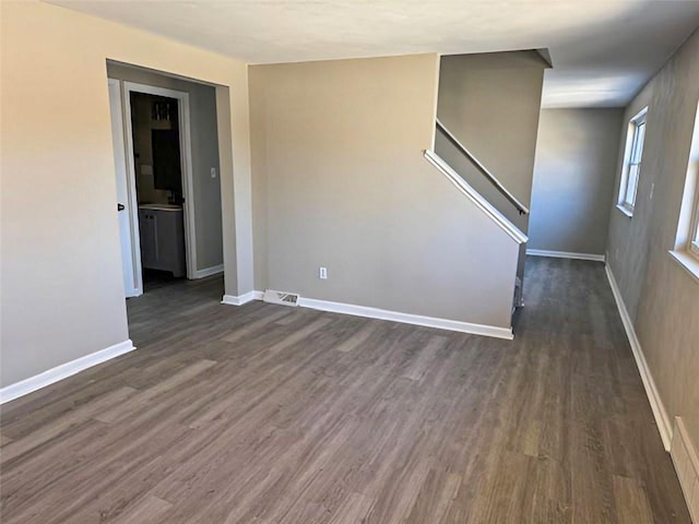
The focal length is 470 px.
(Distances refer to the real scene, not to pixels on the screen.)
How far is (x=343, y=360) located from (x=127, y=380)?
1436 mm

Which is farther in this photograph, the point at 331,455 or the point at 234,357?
the point at 234,357

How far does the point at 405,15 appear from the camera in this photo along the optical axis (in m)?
2.76

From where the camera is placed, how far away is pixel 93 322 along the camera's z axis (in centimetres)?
320

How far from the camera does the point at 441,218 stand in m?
3.96

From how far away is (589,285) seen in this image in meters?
5.74

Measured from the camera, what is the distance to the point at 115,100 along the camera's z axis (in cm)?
436

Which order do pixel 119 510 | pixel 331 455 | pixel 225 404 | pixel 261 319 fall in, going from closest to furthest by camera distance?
pixel 119 510 → pixel 331 455 → pixel 225 404 → pixel 261 319

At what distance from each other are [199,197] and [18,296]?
292 centimetres

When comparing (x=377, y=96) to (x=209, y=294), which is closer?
(x=377, y=96)

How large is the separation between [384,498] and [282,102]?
11.6 ft

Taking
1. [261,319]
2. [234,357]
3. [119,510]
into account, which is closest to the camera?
[119,510]

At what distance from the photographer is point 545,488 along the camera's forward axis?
6.80 ft

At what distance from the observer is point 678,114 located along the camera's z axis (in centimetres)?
317

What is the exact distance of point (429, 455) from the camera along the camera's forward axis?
2301 millimetres

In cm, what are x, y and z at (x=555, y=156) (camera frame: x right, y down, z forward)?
(320, -164, 730)

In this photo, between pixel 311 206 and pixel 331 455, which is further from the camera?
pixel 311 206

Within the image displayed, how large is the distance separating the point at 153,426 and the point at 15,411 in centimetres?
82

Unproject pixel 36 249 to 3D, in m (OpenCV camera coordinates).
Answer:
(-1.85, -0.07, 2.78)

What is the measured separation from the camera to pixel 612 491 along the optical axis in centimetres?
206

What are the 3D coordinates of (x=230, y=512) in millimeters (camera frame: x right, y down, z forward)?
(-480, 1016, 1904)

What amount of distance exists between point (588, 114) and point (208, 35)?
5911 mm

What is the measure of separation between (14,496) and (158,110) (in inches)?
178
